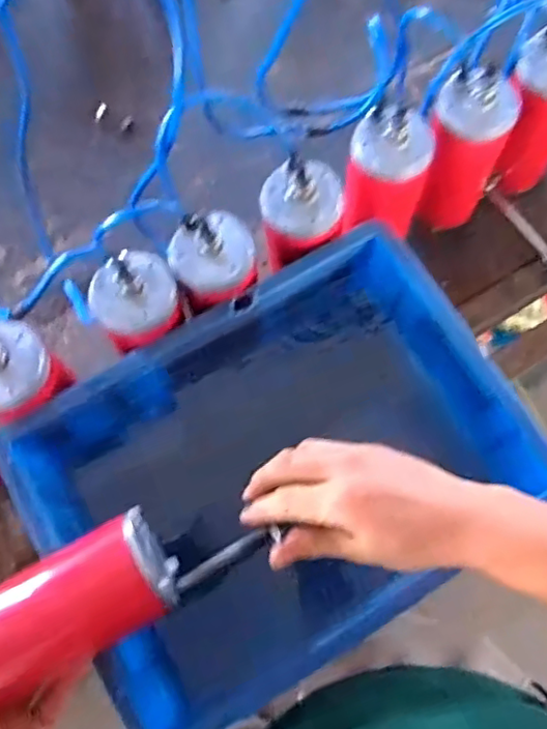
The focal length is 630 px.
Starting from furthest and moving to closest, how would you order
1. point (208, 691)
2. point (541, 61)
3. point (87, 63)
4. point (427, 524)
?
1. point (87, 63)
2. point (541, 61)
3. point (208, 691)
4. point (427, 524)

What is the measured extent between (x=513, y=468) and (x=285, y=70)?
567 mm

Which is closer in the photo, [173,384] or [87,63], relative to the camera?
[173,384]

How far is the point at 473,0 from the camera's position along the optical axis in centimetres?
89.0

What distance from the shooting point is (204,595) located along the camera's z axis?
56.4 centimetres

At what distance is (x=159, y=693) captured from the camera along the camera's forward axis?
0.511 m

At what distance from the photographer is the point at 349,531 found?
16.45 inches

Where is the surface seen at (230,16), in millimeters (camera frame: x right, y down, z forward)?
(-55, -447, 821)

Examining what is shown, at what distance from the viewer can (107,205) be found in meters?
0.768

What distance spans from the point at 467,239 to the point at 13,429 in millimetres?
538

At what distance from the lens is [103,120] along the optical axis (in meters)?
0.804

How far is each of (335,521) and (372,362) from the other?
226 mm

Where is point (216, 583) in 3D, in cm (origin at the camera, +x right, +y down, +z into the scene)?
(-5.3, 20.2, 56.7)

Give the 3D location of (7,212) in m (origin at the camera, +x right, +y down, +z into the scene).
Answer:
(-0.319, -0.181, 0.761)

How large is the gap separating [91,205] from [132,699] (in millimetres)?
551

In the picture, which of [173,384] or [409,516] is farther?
[173,384]

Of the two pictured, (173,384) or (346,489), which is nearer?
(346,489)

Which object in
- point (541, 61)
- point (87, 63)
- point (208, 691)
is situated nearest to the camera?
point (208, 691)

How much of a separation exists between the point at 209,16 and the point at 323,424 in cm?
55.9

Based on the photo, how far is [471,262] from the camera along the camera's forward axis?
2.452ft

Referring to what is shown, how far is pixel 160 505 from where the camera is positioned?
59.1 centimetres

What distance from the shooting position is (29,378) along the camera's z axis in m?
0.514

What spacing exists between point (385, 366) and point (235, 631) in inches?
11.16
